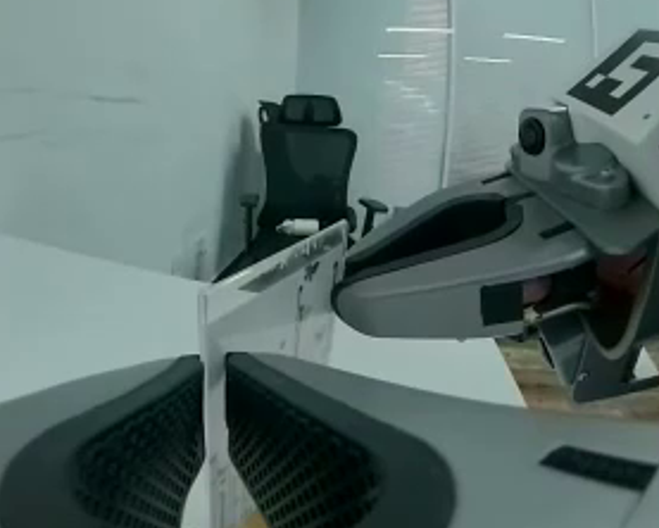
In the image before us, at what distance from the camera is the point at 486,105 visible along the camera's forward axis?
223.6 cm

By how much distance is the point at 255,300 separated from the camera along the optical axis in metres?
0.131

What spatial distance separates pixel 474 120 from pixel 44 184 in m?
2.415

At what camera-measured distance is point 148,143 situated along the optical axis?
3.423 ft

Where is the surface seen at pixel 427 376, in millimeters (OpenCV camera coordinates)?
(109, 124, 415)

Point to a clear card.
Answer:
(277,277)

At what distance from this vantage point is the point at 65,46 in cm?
58.6

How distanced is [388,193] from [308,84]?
0.903 m

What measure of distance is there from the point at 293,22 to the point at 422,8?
33.02 inches

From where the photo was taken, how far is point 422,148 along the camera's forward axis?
2.350 metres

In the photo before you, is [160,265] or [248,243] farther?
[248,243]

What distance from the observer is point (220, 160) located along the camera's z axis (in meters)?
1.693

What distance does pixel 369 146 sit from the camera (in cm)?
234.4

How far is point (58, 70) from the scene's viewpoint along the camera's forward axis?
1.927 feet

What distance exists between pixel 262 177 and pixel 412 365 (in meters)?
2.167

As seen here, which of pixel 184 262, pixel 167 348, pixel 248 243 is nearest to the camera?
pixel 167 348

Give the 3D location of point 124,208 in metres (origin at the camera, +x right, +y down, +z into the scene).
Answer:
(-0.627, -0.160, 0.983)

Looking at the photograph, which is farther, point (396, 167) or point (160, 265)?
point (396, 167)
